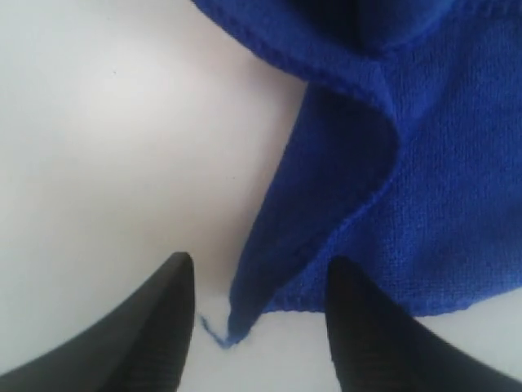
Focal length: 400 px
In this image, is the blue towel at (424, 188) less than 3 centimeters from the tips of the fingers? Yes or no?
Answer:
no
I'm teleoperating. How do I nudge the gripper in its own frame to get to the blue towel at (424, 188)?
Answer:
5.5 centimeters to the right / 2.2 centimeters up / 2.2 centimeters forward
